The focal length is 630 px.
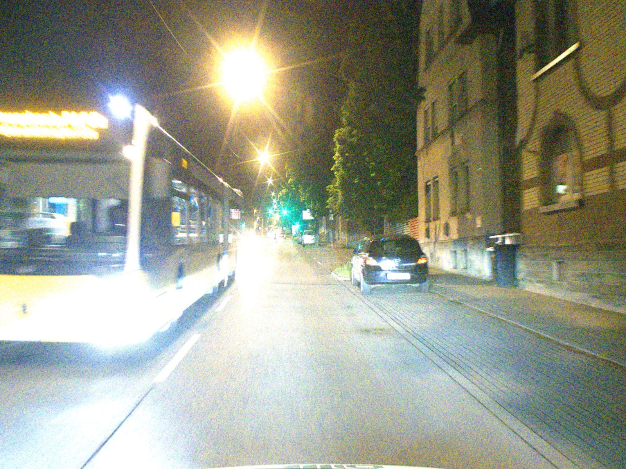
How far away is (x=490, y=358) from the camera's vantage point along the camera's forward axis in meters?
7.94

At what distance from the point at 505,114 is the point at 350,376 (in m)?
14.2

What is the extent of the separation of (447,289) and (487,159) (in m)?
4.64

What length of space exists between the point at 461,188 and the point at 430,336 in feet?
42.0

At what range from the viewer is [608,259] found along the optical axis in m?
11.8

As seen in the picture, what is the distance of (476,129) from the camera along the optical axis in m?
19.8

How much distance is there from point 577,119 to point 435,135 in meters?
12.6

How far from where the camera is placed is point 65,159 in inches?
297

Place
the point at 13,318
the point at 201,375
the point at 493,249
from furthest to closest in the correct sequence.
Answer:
the point at 493,249
the point at 13,318
the point at 201,375

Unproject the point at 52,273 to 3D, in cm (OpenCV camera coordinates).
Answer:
(-308, 44, 740)

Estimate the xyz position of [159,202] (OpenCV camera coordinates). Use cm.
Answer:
(-190, -38, 777)

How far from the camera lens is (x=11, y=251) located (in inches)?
339

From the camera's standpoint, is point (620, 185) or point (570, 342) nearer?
point (570, 342)

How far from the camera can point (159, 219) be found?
908 cm

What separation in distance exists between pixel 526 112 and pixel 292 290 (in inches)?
296

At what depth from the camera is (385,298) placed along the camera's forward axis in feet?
49.8

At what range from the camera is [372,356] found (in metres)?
8.08

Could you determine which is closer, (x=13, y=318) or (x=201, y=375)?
(x=201, y=375)

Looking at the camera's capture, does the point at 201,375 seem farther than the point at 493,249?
No

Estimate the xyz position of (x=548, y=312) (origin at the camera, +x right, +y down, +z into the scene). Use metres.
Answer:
(4.32, 1.36, 11.70)

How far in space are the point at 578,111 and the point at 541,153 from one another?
1896mm

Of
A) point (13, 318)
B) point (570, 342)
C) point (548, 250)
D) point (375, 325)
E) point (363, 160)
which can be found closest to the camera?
point (13, 318)

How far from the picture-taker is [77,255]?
748cm
